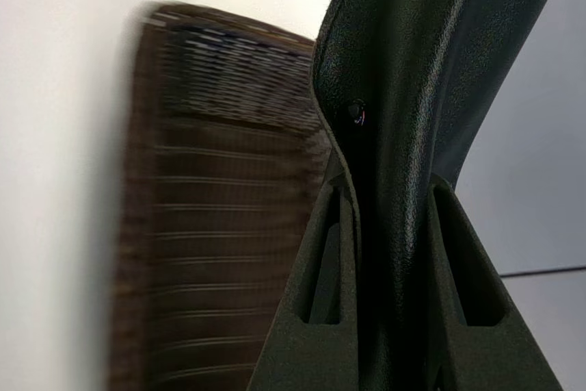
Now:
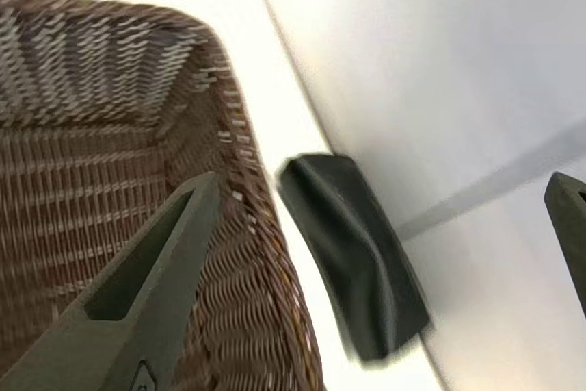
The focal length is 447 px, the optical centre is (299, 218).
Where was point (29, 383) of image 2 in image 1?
on the gripper
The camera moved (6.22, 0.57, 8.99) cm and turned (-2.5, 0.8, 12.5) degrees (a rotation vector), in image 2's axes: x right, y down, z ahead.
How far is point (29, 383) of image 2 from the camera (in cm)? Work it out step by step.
Same point in image 1: it moves with the camera, so can't triangulate
Estimated depth ≈ 6.2 cm
